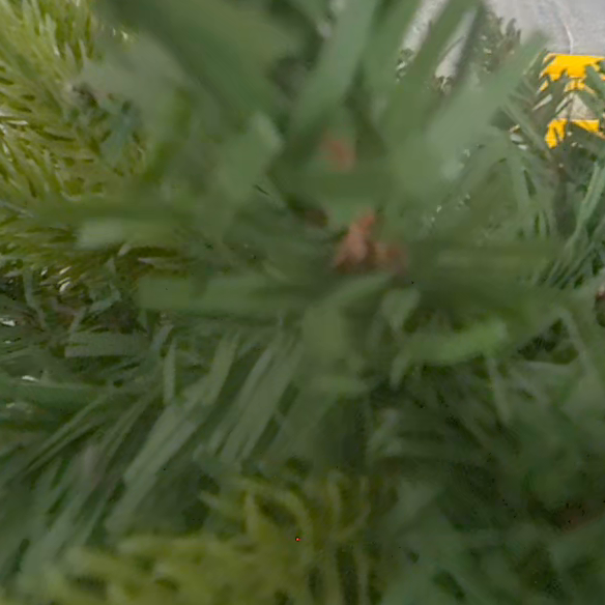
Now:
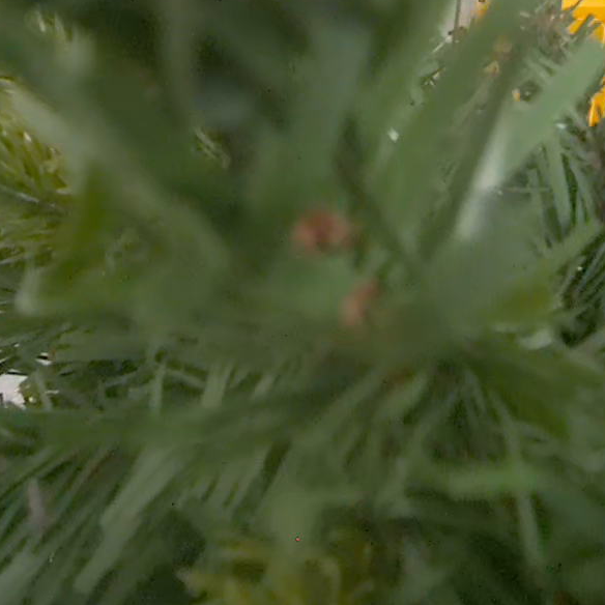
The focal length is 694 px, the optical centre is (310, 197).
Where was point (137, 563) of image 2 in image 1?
moved
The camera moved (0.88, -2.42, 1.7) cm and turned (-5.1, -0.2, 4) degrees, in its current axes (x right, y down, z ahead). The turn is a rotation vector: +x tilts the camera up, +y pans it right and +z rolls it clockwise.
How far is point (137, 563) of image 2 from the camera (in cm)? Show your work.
In image 1: it moved, so can't triangulate
Estimated depth ≈ 8.1 cm
